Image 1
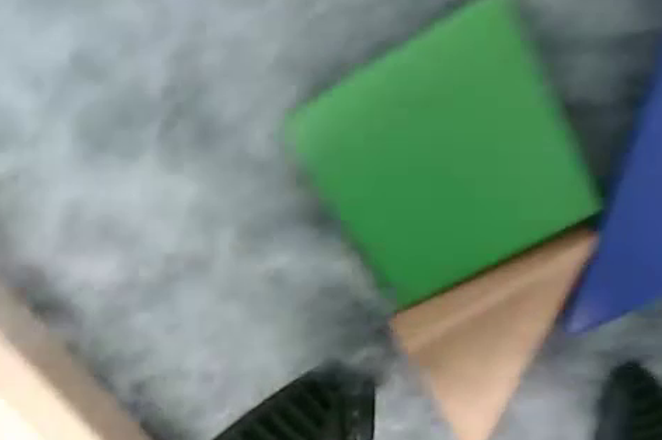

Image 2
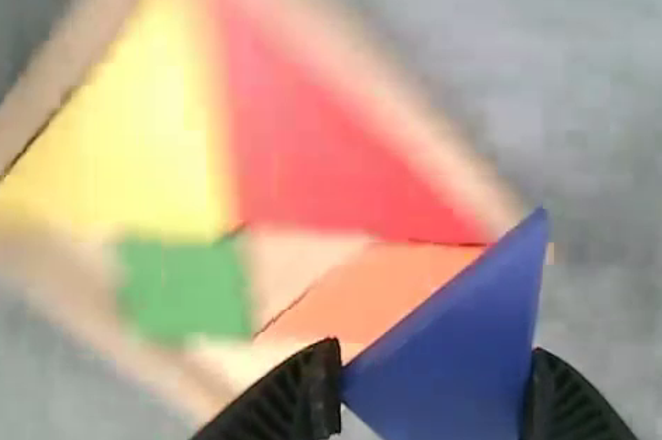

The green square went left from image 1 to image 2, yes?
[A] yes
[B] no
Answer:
A
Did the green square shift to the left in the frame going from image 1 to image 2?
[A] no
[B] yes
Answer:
B
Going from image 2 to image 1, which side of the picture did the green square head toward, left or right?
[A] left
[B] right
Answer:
B
